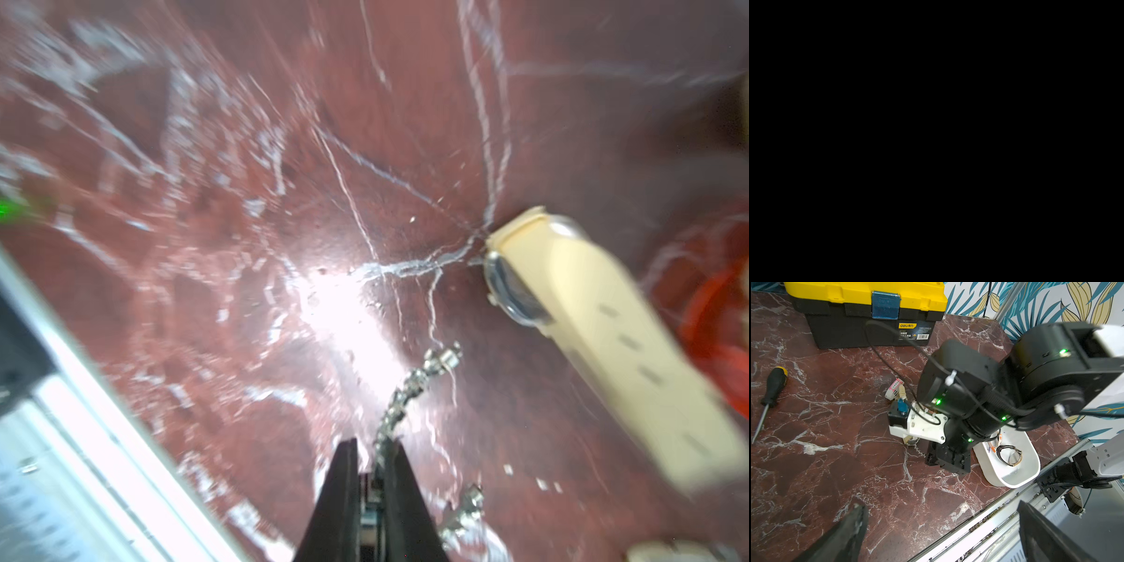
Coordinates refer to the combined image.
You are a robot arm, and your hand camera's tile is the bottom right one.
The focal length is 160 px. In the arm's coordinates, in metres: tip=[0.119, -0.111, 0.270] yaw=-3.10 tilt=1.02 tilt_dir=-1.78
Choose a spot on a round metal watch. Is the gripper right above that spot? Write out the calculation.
Round metal watch: pixel (911, 440)
Spot straight below the gripper: (891, 512)
Error right in the image ~ 0.023 m
Error up in the image ~ 0.145 m
Image right, in the arm's axes = (cos(yaw), sin(yaw)) = (cos(-3.10), sin(-3.10)) = (-0.999, -0.042)
Image up, in the arm's axes = (-sin(yaw), cos(yaw)) = (0.042, -0.999)
Move = error right * image right + error up * image up = 0.023 * (-0.999, -0.042) + 0.145 * (0.042, -0.999) = (-0.017, -0.146) m
New position = tip + move = (0.119, -0.111) + (-0.017, -0.146) = (0.102, -0.257) m
Distance to move = sqrt((-0.017)**2 + (-0.146)**2) = 0.147 m
Lined up (within 0.02 m)? 0.147 >= 0.02, so no
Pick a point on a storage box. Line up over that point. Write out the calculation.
Storage box: pixel (1022, 479)
Spot straight below the gripper: (891, 512)
Error right in the image ~ 0.310 m
Error up in the image ~ 0.069 m
Image right, in the arm's axes = (cos(yaw), sin(yaw)) = (cos(-3.10), sin(-3.10)) = (-0.999, -0.042)
Image up, in the arm's axes = (-sin(yaw), cos(yaw)) = (0.042, -0.999)
Move = error right * image right + error up * image up = 0.310 * (-0.999, -0.042) + 0.069 * (0.042, -0.999) = (-0.307, -0.082) m
New position = tip + move = (0.119, -0.111) + (-0.307, -0.082) = (-0.188, -0.193) m
Distance to move = sqrt((-0.307)**2 + (-0.082)**2) = 0.318 m
Lined up before moving (within 0.02 m)? 0.318 >= 0.02, so no
